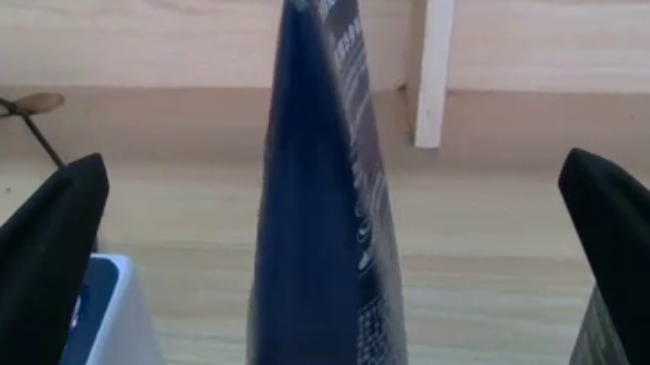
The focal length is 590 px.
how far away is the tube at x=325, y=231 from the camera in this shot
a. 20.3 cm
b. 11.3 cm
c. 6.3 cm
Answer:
b
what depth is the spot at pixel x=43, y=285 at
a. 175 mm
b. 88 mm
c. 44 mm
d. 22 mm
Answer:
b
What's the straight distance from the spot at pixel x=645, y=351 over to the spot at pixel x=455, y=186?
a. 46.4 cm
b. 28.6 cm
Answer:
b
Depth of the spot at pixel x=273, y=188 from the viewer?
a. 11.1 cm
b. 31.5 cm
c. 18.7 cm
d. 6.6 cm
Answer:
a
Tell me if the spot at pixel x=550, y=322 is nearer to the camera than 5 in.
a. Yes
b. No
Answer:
b
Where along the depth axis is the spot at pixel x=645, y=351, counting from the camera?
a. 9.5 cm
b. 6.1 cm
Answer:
a
